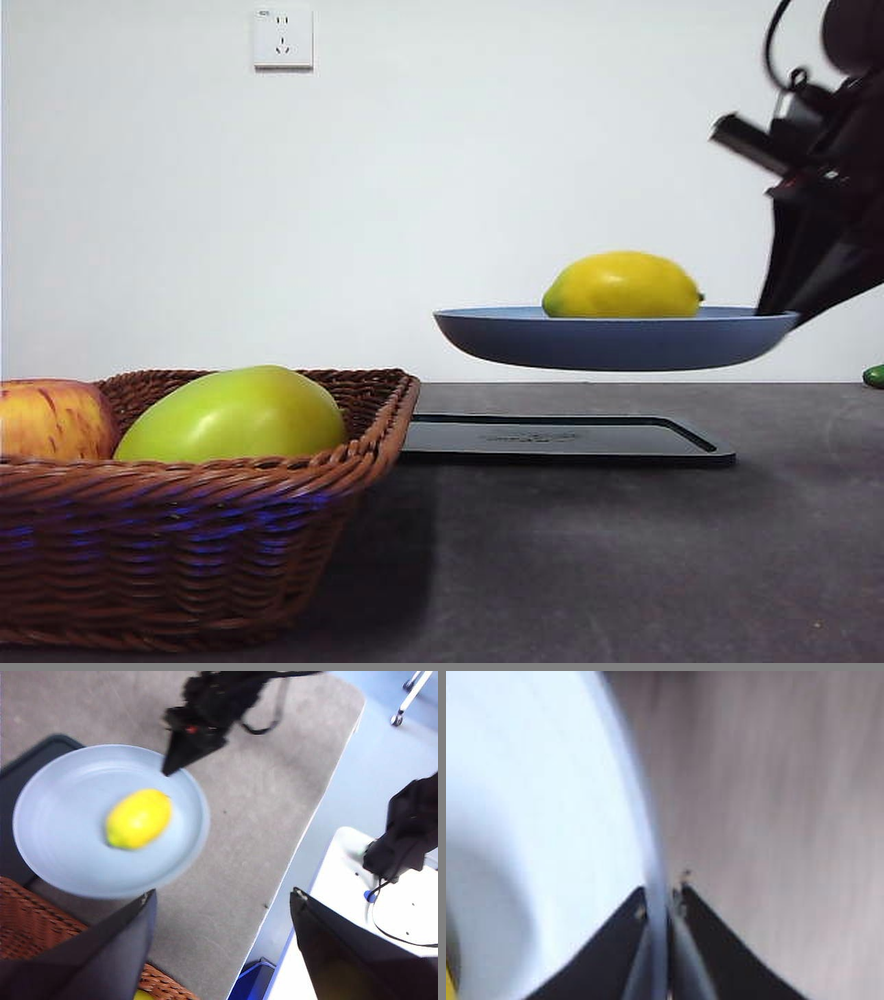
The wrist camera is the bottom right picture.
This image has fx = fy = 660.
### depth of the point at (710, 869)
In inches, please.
9.2 in

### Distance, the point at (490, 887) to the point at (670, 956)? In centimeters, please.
7.4 cm

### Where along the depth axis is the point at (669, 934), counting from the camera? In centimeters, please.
12.0 cm

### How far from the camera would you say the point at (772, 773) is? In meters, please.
0.217 m

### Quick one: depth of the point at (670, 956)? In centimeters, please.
12.1 cm

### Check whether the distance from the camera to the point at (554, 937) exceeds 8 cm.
Yes

